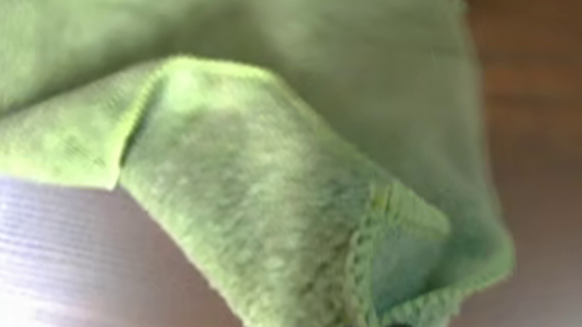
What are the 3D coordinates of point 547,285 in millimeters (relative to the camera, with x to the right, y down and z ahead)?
(172, 82, 363)

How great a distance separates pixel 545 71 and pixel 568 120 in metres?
0.036

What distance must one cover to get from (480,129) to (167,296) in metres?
0.201

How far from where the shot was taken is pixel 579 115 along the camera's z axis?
1.068ft

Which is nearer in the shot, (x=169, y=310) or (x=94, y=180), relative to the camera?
(x=94, y=180)

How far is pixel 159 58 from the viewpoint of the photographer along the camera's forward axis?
28.6cm

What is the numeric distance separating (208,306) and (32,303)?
9.1 cm

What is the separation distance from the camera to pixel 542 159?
1.090 ft

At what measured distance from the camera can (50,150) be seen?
276 millimetres

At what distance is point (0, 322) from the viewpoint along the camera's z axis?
323 mm

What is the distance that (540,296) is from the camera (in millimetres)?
365

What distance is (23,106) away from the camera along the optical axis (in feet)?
0.931

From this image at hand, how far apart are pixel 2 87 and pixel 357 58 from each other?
0.168m

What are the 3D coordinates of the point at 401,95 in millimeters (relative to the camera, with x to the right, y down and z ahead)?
(60, -36, 303)

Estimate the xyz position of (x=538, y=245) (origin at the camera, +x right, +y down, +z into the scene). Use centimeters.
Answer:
(16.1, 5.3, 35.2)

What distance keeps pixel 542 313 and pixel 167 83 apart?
285 millimetres

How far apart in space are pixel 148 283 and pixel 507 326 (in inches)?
9.07

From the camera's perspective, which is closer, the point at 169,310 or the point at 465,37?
the point at 465,37

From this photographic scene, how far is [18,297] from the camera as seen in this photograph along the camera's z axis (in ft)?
1.050

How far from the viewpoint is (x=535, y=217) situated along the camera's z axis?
34.5 centimetres
